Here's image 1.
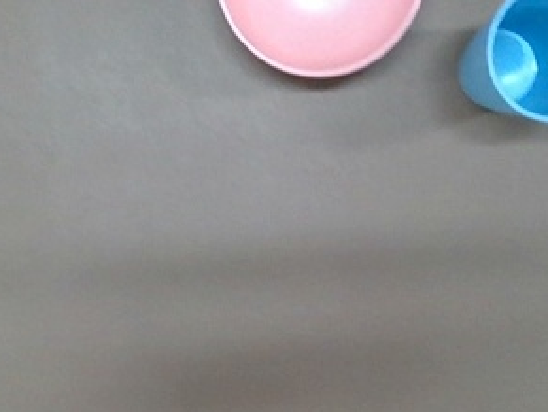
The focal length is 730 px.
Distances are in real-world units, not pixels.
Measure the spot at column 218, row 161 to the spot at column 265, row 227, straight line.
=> 6.0 centimetres
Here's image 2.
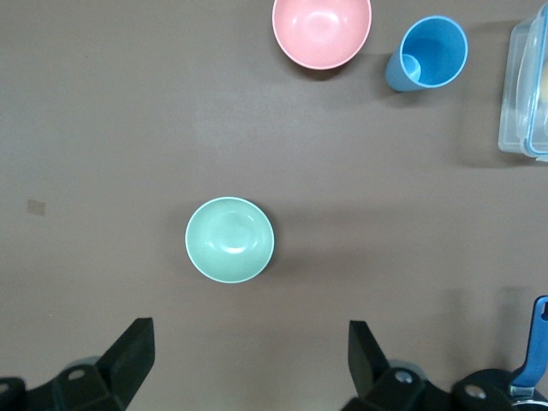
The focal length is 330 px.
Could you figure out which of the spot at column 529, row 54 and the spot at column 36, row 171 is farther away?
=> The spot at column 36, row 171
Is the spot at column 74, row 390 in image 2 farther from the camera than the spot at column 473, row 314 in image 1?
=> No
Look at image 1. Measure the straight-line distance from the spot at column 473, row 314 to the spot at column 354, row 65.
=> 21.1 centimetres
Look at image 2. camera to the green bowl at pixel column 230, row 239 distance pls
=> 54.8 centimetres
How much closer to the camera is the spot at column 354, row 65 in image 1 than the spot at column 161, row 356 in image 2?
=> 9.8 centimetres
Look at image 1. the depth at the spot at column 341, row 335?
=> 55.9 centimetres
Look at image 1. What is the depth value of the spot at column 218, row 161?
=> 54.7 centimetres
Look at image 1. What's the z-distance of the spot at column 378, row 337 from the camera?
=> 56.0 centimetres
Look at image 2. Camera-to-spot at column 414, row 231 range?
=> 54.5 centimetres
